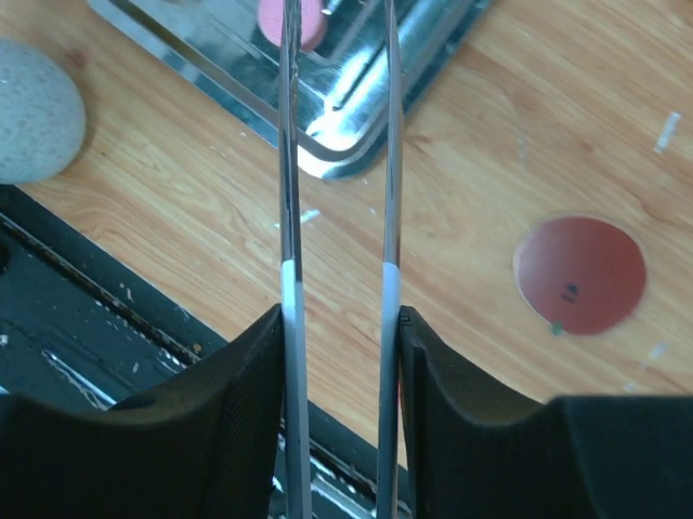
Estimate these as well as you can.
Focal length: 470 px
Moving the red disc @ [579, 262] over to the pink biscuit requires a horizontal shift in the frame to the left.
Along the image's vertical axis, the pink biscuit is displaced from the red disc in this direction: up.
